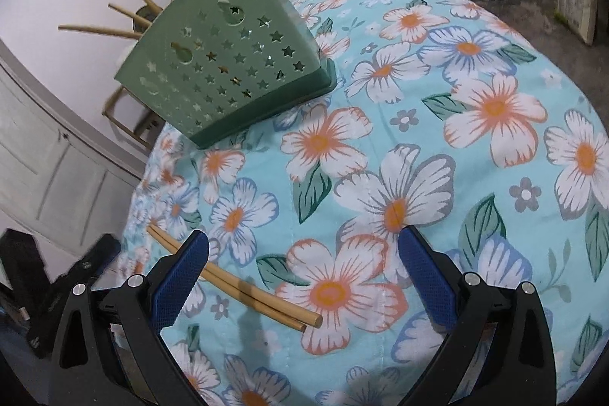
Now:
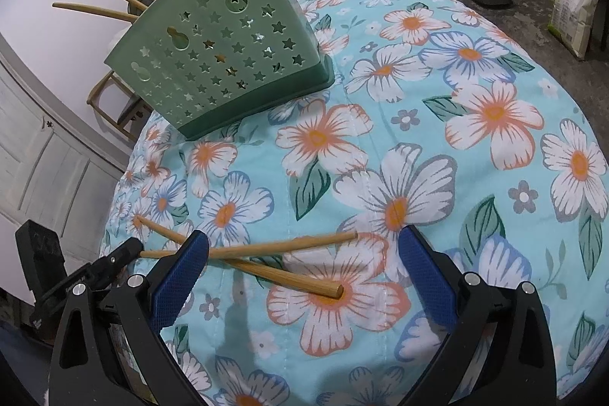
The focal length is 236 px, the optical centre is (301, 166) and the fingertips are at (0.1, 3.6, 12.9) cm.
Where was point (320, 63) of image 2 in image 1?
[321, 68]
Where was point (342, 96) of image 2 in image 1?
[343, 99]
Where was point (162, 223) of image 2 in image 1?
[176, 228]
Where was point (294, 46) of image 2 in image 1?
[293, 53]
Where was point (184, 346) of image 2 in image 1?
[195, 344]
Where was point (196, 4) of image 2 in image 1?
[196, 19]
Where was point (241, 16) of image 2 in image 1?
[239, 28]
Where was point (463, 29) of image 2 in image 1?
[462, 23]
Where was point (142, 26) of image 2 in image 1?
[147, 43]
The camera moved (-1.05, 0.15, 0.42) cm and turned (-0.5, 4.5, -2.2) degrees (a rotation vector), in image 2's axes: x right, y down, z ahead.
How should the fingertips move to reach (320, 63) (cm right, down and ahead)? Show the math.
Match in image 1: (321, 68)
Lens distortion: small
Corrected for the turn = (321, 68) rotated by (0.5, -4.5, 2.2) degrees = (306, 66)
Parallax in x = 306 - 320 = -14 px
Pixels from centre = 306 - 301 = 5 px
Depth = (focal length * move right - pixels from centre * move ahead) / parallax = (236 * (-1.05) - 5 * 0.42) / (-14) = (-247.8 - 2.1) / (-14) = -249.9 / (-14) = 17.9 cm
Right of the camera ~ 1.6 cm
Down from the camera ~ -8.5 cm
From the fingertips = (right, down, depth) - fingertips = (1.6, -8.5, 17.9) - (0.1, 3.6, 12.9) = (1.5, -12.1, 5.0) cm
Between the fingers? no
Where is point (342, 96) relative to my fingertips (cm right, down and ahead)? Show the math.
Match in image 1: (343, 99)
Lens distortion: small
Corrected for the turn = (343, 99) rotated by (0.5, -4.5, 2.2) degrees = (327, 99)
Parallax in x = 327 - 342 = -15 px
Pixels from centre = 327 - 301 = 26 px
Depth = (focal length * move right - pixels from centre * move ahead) / parallax = (236 * (-1.05) - 26 * 0.42) / (-15) = (-247.8 - 10.92) / (-15) = -258.72 / (-15) = 17.2 cm
Right of the camera ~ 3.1 cm
Down from the camera ~ -5.4 cm
From the fingertips = (right, down, depth) - fingertips = (3.1, -5.4, 17.2) - (0.1, 3.6, 12.9) = (3.0, -9.0, 4.3) cm
Between the fingers? no
